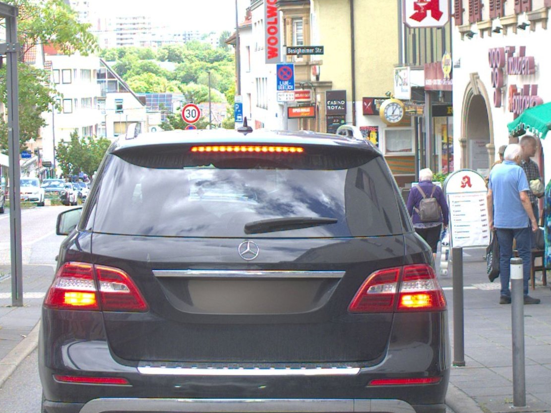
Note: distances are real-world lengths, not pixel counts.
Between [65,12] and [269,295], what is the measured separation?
1507 centimetres

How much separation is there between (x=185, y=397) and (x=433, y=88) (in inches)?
1822

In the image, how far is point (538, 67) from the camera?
23.5 m

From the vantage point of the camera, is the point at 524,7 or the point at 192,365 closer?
the point at 192,365

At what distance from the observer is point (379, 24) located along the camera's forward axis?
56.9m

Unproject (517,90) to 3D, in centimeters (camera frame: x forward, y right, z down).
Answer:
(2572, 364, -173)

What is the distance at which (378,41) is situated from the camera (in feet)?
187

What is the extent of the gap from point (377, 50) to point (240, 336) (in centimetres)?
5007

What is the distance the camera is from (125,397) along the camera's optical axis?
7291mm

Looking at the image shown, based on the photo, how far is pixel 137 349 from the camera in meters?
7.37

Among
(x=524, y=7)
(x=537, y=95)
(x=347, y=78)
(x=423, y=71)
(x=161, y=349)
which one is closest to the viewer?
(x=161, y=349)

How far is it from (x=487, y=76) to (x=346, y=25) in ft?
95.4

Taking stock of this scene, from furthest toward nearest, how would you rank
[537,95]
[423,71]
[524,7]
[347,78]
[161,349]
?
[347,78], [423,71], [524,7], [537,95], [161,349]

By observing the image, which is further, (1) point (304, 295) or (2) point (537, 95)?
(2) point (537, 95)

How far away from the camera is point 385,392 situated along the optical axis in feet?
24.2

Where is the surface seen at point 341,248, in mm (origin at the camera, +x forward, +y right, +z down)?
(7400, 285, 180)

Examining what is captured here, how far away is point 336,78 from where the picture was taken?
187ft

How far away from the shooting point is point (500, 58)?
90.1 ft

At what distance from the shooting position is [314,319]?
7.45 m

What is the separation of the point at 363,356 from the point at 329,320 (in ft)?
0.70

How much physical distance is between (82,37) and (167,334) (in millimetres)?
15126

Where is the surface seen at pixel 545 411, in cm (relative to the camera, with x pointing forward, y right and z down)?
(1067, 168, 127)

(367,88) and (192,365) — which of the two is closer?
(192,365)
